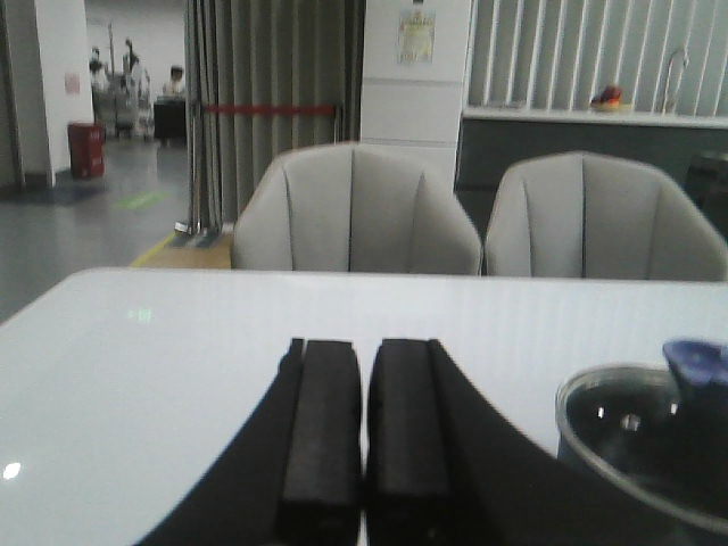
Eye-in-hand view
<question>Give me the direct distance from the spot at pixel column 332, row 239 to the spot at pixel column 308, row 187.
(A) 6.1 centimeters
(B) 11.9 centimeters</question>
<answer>(B) 11.9 centimeters</answer>
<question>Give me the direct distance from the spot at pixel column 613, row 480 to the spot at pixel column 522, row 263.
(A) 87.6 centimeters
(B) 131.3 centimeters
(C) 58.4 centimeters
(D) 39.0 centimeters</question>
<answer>(A) 87.6 centimeters</answer>
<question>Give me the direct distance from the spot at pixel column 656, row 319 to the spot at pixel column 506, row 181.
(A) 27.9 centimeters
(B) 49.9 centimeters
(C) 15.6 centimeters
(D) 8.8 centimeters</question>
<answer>(B) 49.9 centimeters</answer>
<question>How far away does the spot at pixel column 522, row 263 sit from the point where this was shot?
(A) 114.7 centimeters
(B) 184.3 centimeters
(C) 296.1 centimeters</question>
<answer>(A) 114.7 centimeters</answer>
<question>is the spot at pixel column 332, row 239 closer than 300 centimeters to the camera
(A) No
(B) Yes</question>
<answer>(B) Yes</answer>
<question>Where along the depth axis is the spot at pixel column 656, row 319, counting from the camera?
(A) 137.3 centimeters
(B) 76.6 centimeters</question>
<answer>(B) 76.6 centimeters</answer>
